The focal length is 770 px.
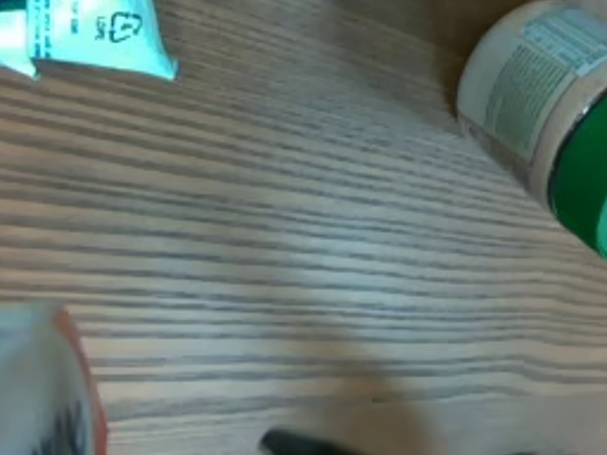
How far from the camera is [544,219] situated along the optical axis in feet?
1.208

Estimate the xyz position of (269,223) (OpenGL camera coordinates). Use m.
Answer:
(-0.012, 0.001, -0.291)

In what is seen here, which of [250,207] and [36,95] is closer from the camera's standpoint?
[36,95]

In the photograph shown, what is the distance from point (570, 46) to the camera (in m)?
0.250

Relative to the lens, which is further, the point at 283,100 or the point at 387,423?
the point at 387,423

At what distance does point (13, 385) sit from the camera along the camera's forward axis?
0.229 feet

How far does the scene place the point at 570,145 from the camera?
0.239 m

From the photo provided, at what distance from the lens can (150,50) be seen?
0.190 metres

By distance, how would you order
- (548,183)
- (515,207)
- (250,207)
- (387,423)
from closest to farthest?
1. (548,183)
2. (250,207)
3. (515,207)
4. (387,423)

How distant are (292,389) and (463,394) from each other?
124 millimetres

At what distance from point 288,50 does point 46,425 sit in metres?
0.194

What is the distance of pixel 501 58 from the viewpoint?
265mm

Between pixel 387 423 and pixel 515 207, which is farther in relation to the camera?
pixel 387 423

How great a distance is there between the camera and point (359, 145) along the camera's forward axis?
11.27 inches

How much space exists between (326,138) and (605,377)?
0.336m

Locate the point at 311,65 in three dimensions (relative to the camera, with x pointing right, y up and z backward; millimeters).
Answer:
(3, 54, -256)

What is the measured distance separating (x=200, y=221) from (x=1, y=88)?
0.083m

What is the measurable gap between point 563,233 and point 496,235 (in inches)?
1.89

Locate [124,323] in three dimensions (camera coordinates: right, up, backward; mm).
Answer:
(-65, -35, -289)

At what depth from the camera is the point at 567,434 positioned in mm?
541

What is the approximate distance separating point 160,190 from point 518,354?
259mm

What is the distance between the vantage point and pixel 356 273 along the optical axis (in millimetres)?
331

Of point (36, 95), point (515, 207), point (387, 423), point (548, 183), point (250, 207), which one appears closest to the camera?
point (36, 95)
